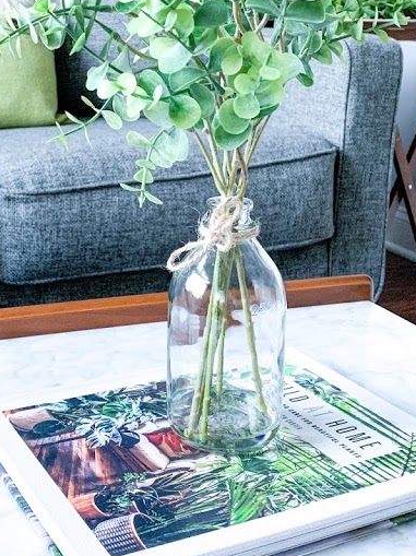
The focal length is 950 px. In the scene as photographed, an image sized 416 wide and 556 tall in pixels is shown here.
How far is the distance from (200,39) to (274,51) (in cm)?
5

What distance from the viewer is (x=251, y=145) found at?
67cm

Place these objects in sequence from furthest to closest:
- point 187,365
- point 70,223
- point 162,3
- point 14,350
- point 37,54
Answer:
1. point 37,54
2. point 70,223
3. point 14,350
4. point 187,365
5. point 162,3

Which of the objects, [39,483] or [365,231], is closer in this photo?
[39,483]

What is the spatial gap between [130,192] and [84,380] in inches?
24.1

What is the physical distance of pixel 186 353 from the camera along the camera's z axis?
72 cm

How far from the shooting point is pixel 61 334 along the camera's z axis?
0.99 meters

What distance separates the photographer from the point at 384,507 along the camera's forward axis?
0.66m

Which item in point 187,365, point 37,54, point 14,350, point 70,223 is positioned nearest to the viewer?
point 187,365

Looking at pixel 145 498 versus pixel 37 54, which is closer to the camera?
pixel 145 498

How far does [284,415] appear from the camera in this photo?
0.80m

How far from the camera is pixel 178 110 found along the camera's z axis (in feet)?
1.97

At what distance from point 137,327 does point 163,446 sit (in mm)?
298

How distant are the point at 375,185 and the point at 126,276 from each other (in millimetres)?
517

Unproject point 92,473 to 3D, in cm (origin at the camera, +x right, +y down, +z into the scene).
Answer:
(-8, 14, 69)

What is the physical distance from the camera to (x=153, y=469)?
70 cm

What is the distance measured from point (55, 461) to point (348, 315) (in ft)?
1.59

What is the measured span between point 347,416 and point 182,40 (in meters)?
0.36

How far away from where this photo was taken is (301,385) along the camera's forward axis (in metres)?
0.85

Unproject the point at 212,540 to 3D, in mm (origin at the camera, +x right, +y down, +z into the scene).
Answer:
(2, 162, 605)

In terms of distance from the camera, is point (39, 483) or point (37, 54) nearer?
point (39, 483)

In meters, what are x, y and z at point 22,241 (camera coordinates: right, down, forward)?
(-0.29, -0.06, 1.44)

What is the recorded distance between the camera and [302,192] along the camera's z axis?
1.64 metres
